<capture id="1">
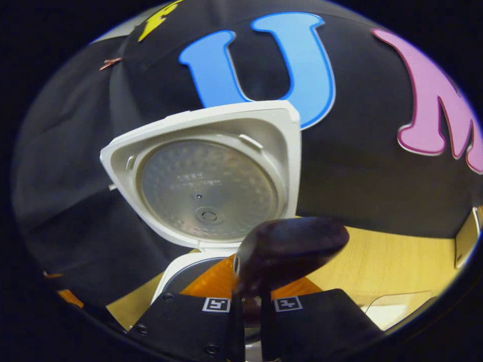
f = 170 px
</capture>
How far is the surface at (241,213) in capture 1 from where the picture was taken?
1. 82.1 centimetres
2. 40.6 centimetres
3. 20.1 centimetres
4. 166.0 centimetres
3
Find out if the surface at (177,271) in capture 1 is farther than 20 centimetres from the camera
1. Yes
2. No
1
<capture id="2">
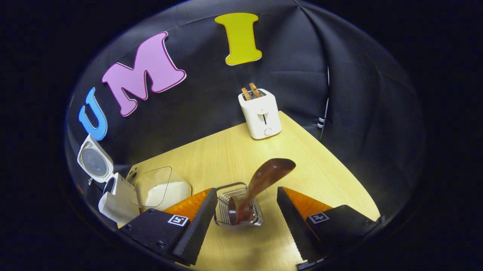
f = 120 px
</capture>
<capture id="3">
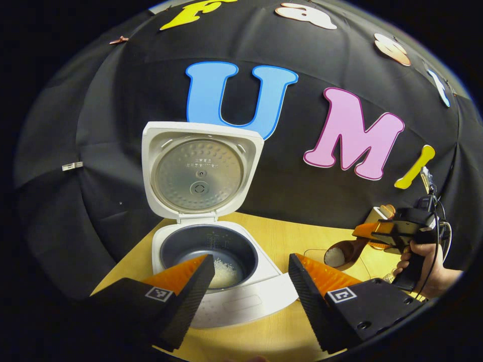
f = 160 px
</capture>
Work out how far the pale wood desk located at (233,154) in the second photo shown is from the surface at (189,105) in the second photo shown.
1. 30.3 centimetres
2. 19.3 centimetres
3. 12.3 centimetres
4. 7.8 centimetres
1
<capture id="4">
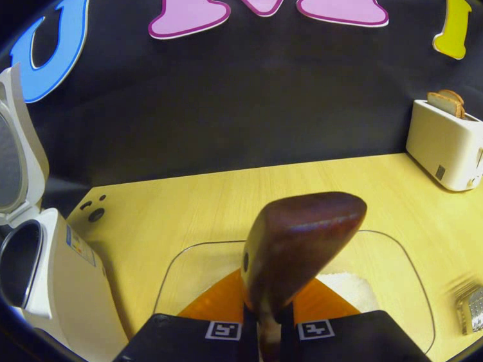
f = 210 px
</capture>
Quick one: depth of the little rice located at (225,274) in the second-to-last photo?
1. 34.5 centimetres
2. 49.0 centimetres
1
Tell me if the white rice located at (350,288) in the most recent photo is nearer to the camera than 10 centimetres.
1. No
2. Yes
1
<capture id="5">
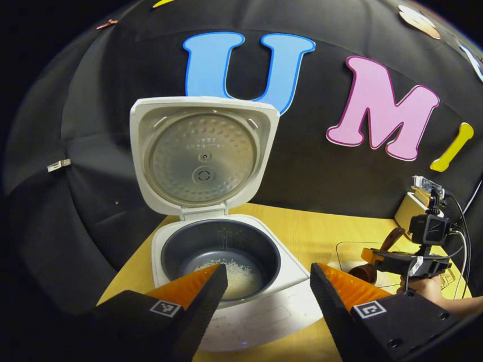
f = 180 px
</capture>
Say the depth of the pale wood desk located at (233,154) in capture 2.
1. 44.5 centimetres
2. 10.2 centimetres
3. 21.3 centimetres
1
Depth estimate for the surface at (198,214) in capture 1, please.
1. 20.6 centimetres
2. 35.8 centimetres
1
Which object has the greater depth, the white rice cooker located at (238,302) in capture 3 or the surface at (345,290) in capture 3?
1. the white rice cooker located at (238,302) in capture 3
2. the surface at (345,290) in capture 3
1
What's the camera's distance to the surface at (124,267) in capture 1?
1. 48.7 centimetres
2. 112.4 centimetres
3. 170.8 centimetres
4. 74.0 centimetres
1
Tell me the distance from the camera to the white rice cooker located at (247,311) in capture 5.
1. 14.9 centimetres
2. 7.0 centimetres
1
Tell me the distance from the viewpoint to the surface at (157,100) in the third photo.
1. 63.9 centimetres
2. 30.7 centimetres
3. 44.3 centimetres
3
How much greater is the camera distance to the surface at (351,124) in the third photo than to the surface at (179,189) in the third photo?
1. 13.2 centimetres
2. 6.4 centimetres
2
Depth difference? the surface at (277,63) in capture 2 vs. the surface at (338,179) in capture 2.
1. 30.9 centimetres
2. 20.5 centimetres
2
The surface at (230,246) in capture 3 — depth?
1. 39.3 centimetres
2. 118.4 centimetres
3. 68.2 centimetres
1
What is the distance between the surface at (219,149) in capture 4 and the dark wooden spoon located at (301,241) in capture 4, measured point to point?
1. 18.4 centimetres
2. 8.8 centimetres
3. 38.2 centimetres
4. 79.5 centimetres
3
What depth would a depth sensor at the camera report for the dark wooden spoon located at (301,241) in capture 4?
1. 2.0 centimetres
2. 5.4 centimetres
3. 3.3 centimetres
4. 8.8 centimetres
2
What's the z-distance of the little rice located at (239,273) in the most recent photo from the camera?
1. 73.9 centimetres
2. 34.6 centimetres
2
